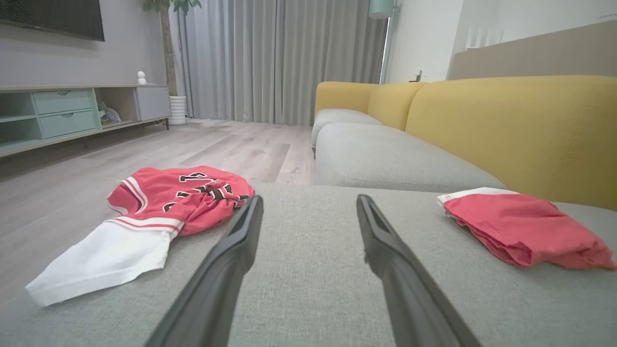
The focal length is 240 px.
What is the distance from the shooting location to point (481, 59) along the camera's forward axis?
1399 mm

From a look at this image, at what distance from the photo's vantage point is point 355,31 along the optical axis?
338.3cm

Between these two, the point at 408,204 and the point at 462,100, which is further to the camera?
the point at 462,100

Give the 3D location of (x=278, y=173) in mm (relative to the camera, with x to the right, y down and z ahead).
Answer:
(-213, -72, 1663)

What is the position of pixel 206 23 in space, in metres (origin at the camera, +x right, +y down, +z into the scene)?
(-1.494, -2.357, 3.366)

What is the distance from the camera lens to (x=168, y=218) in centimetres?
28.6

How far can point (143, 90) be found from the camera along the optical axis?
7.490 feet

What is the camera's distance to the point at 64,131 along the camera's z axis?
1.557 metres

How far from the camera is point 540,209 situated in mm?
318

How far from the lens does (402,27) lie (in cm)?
277.5

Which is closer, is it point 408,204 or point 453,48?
point 408,204

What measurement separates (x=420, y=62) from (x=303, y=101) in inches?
75.25

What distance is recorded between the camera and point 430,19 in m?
2.064

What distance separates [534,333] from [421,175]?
1.781 feet

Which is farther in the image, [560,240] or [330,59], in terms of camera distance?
[330,59]

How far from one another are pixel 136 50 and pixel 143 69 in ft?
0.696

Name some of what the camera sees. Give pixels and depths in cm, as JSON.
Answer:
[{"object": "folded garment", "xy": [520, 226], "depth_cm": 29.4}, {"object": "TV cabinet", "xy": [72, 111], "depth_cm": 159.2}, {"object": "jersey", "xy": [159, 211], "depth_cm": 29.5}]

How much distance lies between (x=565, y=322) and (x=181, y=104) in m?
3.612
